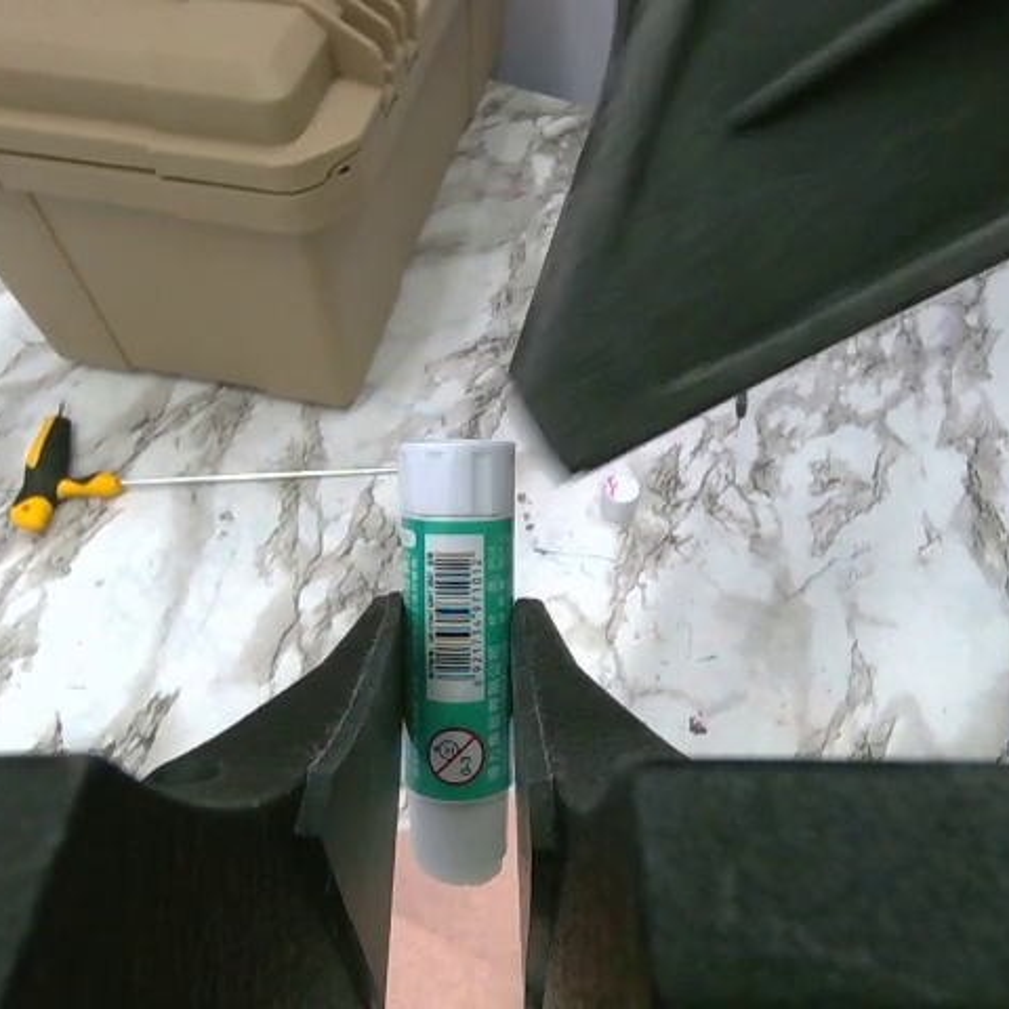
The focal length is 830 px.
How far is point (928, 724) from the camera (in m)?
0.398
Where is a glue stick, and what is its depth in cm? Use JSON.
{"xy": [457, 484], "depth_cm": 13.1}
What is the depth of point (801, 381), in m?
0.516
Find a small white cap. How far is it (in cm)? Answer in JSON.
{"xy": [457, 835], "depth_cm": 4.4}
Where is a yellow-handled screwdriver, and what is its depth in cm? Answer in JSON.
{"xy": [51, 484], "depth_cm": 46.3}
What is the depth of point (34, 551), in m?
0.452
